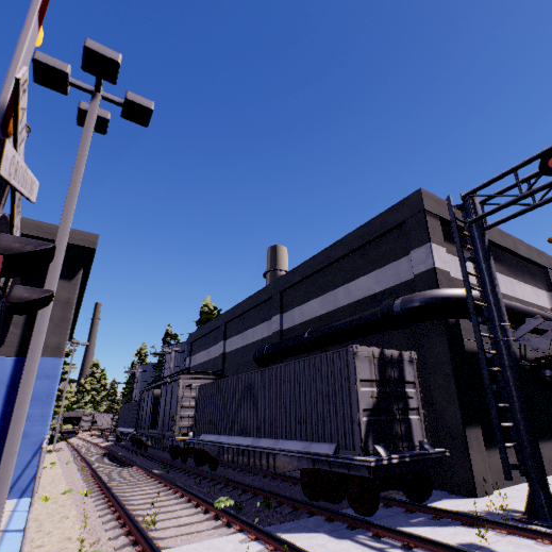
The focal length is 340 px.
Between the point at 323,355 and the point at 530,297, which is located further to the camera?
the point at 530,297

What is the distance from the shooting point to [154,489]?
12.8 m

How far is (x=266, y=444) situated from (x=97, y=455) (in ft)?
68.1

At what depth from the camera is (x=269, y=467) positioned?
10.9m

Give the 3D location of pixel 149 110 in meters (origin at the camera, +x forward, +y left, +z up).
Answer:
(8.91, 3.11, 4.11)

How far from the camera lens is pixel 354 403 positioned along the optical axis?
823 cm

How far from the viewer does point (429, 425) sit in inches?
448

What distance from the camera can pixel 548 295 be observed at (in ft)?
58.4

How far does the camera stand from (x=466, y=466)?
9.83m

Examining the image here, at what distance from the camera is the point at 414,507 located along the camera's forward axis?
27.8ft

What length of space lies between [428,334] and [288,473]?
31.5 feet

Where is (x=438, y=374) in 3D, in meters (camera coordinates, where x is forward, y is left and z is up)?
(11.24, -5.65, -3.44)

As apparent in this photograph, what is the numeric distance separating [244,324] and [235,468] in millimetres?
11011

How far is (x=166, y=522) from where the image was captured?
28.4 feet

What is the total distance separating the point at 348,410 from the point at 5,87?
842cm

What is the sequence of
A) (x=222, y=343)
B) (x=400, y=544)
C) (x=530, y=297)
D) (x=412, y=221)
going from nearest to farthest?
(x=400, y=544) < (x=412, y=221) < (x=530, y=297) < (x=222, y=343)

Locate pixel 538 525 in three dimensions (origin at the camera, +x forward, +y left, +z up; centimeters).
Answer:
(692, -582, -553)

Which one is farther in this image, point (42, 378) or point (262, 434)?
point (42, 378)

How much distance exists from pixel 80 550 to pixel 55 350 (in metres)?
9.72

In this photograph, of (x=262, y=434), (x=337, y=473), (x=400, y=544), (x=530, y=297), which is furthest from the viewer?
(x=530, y=297)

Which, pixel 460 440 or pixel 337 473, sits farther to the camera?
pixel 460 440

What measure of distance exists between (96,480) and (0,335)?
14.7 m

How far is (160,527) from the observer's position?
26.9 ft
